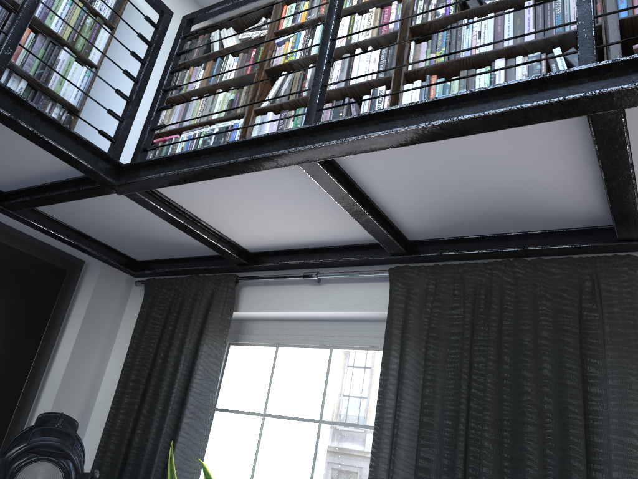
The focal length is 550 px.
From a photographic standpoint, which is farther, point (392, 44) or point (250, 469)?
point (250, 469)

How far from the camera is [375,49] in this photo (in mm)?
1836

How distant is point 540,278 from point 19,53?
253 centimetres

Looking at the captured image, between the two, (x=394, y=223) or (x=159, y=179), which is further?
(x=394, y=223)

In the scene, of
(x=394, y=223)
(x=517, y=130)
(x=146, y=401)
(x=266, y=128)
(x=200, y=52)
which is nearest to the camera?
(x=517, y=130)

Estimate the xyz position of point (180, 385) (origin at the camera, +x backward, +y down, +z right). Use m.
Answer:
(-2.66, 0.81, -0.66)

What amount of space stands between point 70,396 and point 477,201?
2.37m

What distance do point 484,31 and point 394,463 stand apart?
1.87 meters

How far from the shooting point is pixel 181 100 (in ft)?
11.9

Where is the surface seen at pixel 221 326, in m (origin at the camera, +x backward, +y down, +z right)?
(-2.75, 0.54, -0.49)

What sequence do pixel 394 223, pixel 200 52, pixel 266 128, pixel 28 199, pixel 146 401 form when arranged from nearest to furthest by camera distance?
pixel 394 223 → pixel 28 199 → pixel 146 401 → pixel 266 128 → pixel 200 52

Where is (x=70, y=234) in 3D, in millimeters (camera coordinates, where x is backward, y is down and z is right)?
(-3006, 95, -1352)

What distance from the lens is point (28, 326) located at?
293 centimetres

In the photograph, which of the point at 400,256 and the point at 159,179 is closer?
the point at 159,179

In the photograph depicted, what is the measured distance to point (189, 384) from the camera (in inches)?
106

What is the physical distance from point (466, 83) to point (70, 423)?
2.16m

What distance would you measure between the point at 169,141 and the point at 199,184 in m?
1.28

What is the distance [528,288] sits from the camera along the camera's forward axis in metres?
2.03

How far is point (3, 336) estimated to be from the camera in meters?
2.82

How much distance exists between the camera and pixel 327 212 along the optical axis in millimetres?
2312

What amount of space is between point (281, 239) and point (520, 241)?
1.08 metres

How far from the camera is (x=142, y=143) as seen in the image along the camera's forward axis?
2.28m

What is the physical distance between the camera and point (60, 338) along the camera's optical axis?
3.10m
